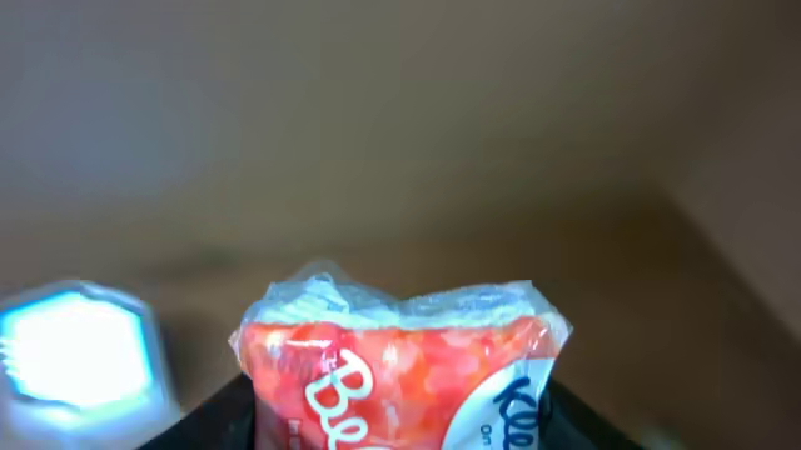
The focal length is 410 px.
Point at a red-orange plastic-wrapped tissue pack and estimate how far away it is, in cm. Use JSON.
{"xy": [382, 373], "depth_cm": 6.8}
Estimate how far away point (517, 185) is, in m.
0.537
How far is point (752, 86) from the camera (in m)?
0.494
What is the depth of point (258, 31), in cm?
30.6
